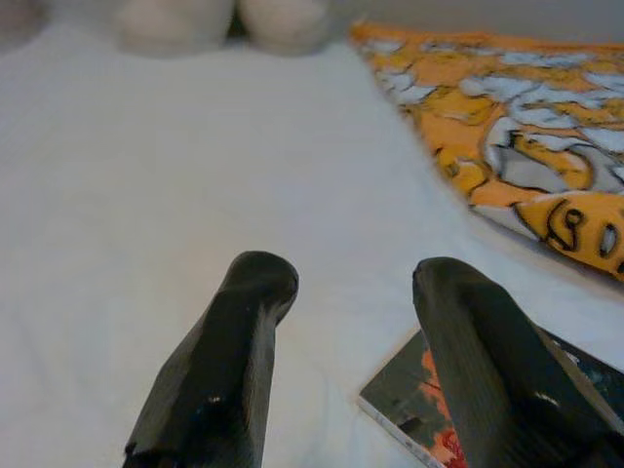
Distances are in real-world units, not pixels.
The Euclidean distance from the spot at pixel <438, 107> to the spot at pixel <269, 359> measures 63.1 centimetres.
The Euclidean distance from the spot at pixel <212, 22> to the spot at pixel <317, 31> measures 23.2 centimetres.
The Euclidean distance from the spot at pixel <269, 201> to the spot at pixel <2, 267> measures 23.7 centimetres.
